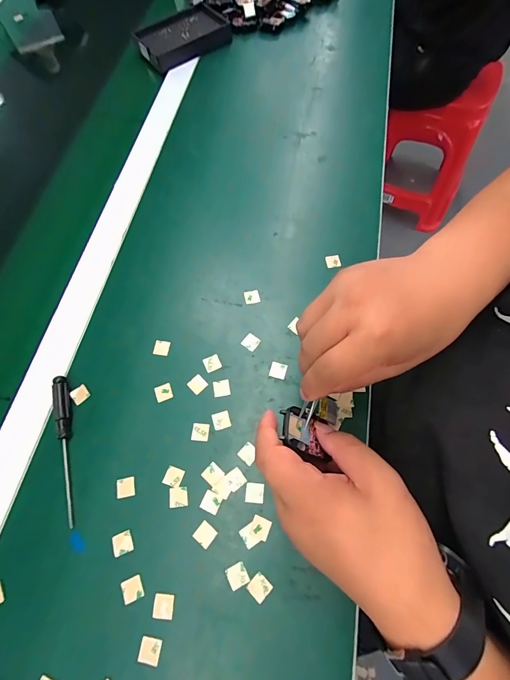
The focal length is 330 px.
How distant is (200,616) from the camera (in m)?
0.250

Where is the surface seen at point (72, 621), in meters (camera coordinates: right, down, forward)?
(-0.142, 0.219, 0.255)

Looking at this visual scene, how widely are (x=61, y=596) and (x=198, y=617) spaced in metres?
0.111

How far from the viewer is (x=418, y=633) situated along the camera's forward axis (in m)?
0.180

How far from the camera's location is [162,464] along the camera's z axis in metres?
0.295

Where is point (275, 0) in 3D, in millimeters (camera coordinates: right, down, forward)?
(35, -565, 544)

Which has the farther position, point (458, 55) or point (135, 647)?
point (458, 55)

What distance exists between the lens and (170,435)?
0.304 m

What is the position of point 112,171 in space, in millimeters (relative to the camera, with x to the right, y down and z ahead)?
(-329, -387, 754)

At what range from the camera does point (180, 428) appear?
30.6 cm

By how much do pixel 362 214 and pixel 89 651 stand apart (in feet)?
1.573

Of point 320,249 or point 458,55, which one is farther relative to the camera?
point 458,55

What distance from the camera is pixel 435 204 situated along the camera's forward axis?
3.866 feet

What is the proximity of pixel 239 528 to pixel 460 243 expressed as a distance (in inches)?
11.38

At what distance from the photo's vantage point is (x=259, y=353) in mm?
330

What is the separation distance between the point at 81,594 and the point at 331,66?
71.9cm

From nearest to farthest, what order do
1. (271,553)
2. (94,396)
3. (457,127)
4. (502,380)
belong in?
(502,380)
(271,553)
(94,396)
(457,127)

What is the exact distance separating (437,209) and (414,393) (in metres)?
1.178

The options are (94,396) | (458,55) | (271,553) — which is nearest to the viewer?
(271,553)

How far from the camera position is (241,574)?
10.23 inches

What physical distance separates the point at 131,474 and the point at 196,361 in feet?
0.384

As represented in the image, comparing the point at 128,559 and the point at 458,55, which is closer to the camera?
the point at 128,559

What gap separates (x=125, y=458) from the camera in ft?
0.978
